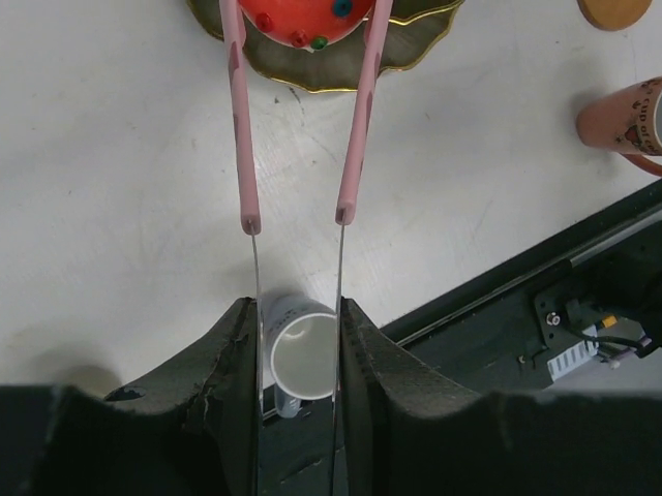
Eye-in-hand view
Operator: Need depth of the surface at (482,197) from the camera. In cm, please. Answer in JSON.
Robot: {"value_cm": 45.5}
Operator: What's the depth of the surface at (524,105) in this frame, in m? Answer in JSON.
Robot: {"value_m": 0.452}
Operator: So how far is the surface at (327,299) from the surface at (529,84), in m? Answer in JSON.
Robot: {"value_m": 0.288}
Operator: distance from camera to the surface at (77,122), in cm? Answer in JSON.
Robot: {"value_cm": 33.5}
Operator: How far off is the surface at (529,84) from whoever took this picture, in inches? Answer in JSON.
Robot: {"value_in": 17.7}
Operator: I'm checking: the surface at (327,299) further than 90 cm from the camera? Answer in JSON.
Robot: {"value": false}
